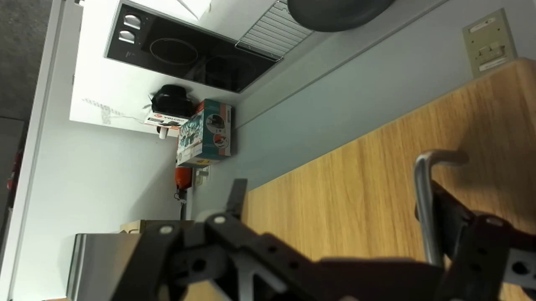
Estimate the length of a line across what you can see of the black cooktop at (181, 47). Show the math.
Physical size ≈ 49.1 cm
Edges: (113, 28), (265, 71)
Size in pixels = √((265 - 113)² + (71 - 28)²) = 158 px
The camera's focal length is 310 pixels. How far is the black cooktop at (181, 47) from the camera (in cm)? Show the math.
Depth = focal length × physical size / size in pixels = 310 × 49.1 / 158 = 96.3 cm
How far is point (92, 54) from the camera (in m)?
0.989
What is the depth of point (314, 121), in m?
0.950
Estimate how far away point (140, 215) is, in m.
1.579
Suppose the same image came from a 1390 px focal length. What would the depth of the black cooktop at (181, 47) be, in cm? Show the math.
Depth = focal length × physical size / size in pixels = 1390 × 49.1 / 158 = 432.0 cm
